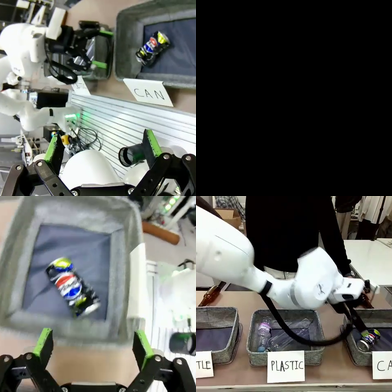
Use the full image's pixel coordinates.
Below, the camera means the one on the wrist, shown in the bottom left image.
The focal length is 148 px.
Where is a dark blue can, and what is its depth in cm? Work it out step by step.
Position in the image: (71, 286)
Edges: (54, 259), (90, 313)
Size in the image = √((90 - 54)² + (313 - 259)²) = 65 px
True size ≈ 10.8 cm
Distance from the camera = focal length · true size / size in the image = 148 · 10.8 / 65 = 24.6 cm
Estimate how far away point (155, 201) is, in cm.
107.5
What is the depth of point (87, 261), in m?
0.303
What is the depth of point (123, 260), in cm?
29.3
